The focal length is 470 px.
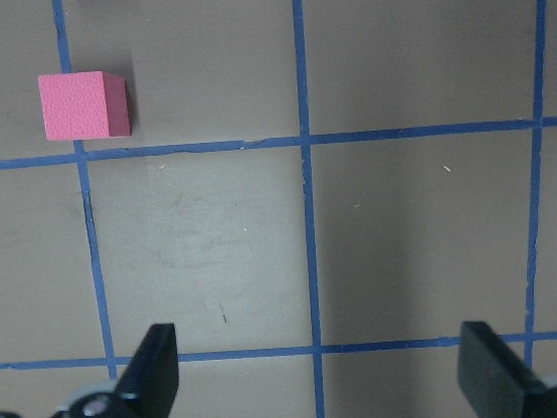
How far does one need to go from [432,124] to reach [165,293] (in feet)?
1.128

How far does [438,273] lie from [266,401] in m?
0.248

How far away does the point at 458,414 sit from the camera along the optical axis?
1.793ft

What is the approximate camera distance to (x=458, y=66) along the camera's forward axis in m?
0.475

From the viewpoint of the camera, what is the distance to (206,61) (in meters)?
0.483

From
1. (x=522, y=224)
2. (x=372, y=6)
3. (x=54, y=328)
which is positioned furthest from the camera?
(x=54, y=328)

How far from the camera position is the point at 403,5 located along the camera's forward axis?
0.466 metres

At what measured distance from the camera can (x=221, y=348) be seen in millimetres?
541

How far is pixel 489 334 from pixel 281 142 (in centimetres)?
38.4

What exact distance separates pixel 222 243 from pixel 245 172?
0.273 ft

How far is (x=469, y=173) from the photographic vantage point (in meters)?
0.495

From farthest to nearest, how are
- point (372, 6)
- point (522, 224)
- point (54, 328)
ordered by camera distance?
1. point (54, 328)
2. point (522, 224)
3. point (372, 6)

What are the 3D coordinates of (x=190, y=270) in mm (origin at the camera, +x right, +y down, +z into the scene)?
(-98, 69, 525)

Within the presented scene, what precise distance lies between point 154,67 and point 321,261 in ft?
0.885

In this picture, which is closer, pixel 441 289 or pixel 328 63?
pixel 328 63

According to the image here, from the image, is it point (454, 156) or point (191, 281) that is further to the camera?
point (191, 281)

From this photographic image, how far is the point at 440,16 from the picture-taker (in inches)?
18.40

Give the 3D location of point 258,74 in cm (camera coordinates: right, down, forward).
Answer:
(-2.0, -13.7, 48.3)

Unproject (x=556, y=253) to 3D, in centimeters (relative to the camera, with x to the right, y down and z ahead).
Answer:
(30.3, 4.9, 50.8)

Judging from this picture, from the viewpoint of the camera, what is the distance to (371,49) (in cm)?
47.5

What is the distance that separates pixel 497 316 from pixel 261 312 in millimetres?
264

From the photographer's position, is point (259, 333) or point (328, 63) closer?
point (328, 63)

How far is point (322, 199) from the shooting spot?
19.89 inches
